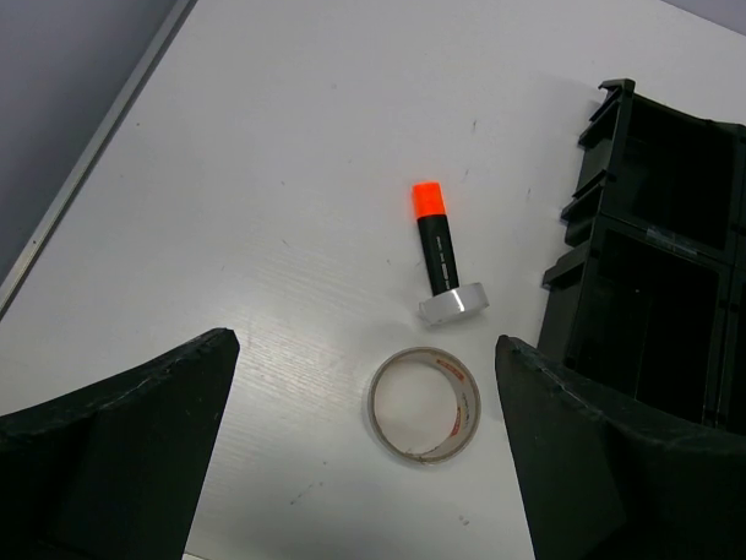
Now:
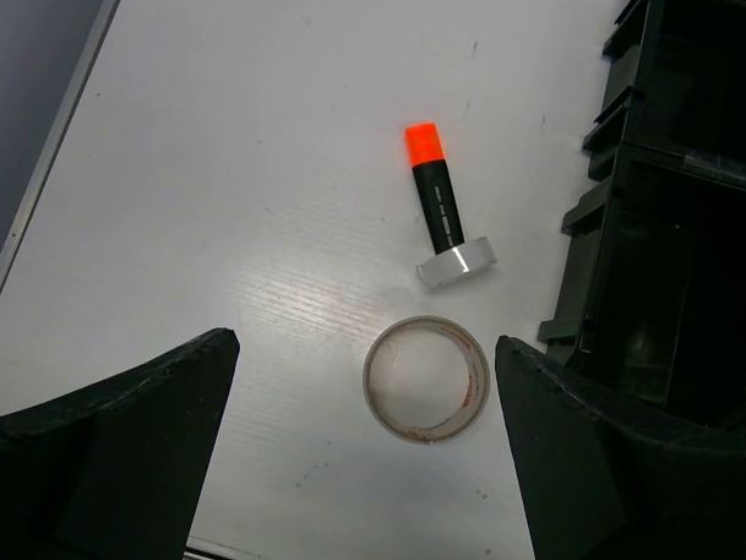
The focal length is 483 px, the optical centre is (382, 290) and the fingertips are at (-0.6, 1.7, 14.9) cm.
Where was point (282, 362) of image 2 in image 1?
[286, 383]
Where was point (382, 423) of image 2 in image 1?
[380, 444]
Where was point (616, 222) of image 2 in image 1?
[593, 278]
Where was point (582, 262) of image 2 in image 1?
[562, 311]
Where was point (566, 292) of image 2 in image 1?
[544, 339]
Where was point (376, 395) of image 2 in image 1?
[375, 418]
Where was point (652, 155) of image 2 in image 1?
[622, 226]
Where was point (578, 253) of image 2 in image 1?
[557, 305]
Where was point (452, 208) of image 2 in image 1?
[450, 257]
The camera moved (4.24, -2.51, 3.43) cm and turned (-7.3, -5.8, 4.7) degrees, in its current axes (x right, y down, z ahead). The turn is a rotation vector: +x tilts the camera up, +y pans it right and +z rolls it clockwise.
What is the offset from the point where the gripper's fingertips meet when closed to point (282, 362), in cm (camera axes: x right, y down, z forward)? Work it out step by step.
In image 1: (286, 383)
Lens distortion: small
With the camera's turn undone = (286, 383) rotated by (7.3, 5.8, -4.7) degrees = (342, 325)
Disparity in x = 342 - 282 = 60 px
Pixels from centre = 342 - 382 = -40 px
Depth = (focal length × move right - pixels from centre × move ahead) / disparity = (483 × 4.24 - (-40) × 3.43) / 60 = (2047.92 - (-137.2)) / 60 = 2185.12 / 60 = 36.4 cm
Right of the camera = (x - centre x) × depth / focal length = (282 - 382) × 36.4 / 483 = -7.5 cm
Down from the camera = (y - centre y) × depth / focal length = (362 - 290) × 36.4 / 483 = 5.4 cm
Offset = (right, down, depth) - fingertips = (-7.5, 5.4, 36.4) - (-0.6, 1.7, 14.9) = (-6.9, 3.7, 21.5) cm
If I closed now, would that point be between the fingertips? no
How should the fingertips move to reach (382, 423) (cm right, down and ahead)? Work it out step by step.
In image 1: (380, 444)
Lens distortion: small
With the camera's turn undone = (380, 444) rotated by (7.3, 5.8, -4.7) degrees = (438, 377)
Disparity in x = 438 - 382 = 56 px
Pixels from centre = 438 - 382 = 56 px
Depth = (focal length × move right - pixels from centre × move ahead) / disparity = (483 × 4.24 - 56 × 3.43) / 56 = (2047.92 - 192.08) / 56 = 1855.84 / 56 = 33.1 cm
Right of the camera = (x - centre x) × depth / focal length = (382 - 382) × 33.1 / 483 = 0.0 cm
Down from the camera = (y - centre y) × depth / focal length = (423 - 290) × 33.1 / 483 = 9.1 cm
Offset = (right, down, depth) - fingertips = (0.0, 9.1, 33.1) - (-0.6, 1.7, 14.9) = (0.6, 7.4, 18.2) cm
If I closed now, would that point be between the fingertips? no
